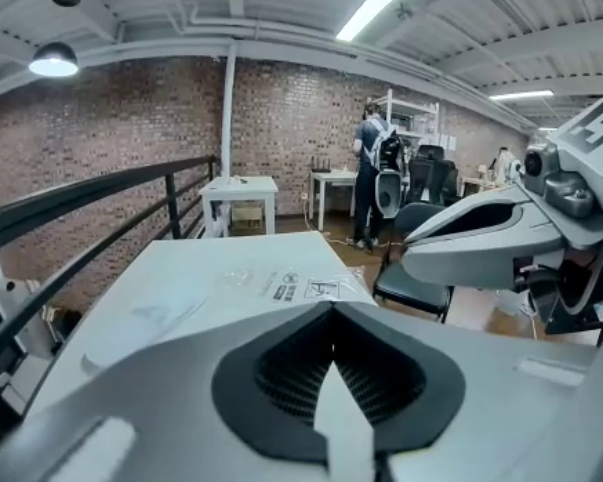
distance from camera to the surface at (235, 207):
2.81 m
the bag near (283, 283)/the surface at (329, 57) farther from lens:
the surface at (329, 57)
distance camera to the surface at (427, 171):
2.10 m
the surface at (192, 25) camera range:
1.59 m
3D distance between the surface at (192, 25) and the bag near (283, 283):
3.13 m
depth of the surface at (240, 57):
2.15 m
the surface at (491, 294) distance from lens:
1.44 m
